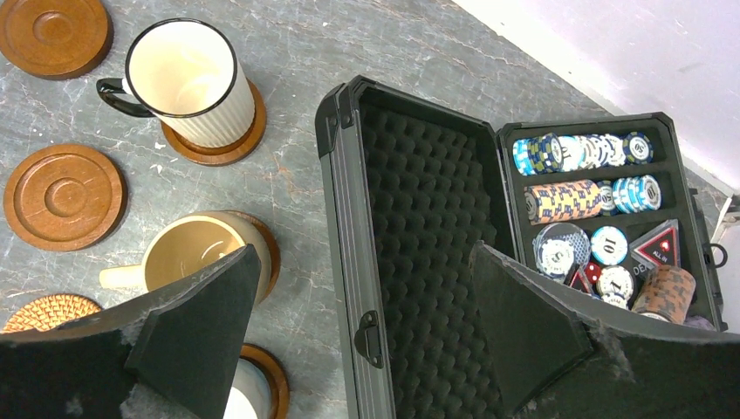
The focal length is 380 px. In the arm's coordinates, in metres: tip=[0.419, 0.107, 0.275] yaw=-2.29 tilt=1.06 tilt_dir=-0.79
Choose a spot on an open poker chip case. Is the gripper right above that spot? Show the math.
Open poker chip case: pixel (419, 219)
Where the gripper would land: (347, 260)
Gap right in the image: about 0.061 m
Gap up in the image: about 0.035 m
Image right, in the arm's axes = (cos(yaw), sin(yaw)) = (cos(-2.29), sin(-2.29)) = (-0.659, -0.752)
Image up, in the arm's axes = (-sin(yaw), cos(yaw)) = (0.752, -0.659)
Move = gap right * image right + gap up * image up = 0.061 * (-0.659, -0.752) + 0.035 * (0.752, -0.659) = (-0.014, -0.069) m
Target = tip + move = (0.419, 0.107) + (-0.014, -0.069) = (0.405, 0.038) m
Length of the move = sqrt((-0.014)^2 + (-0.069)^2) = 0.070 m
Lined up (within 0.02 m)? 0.070 >= 0.02, so no
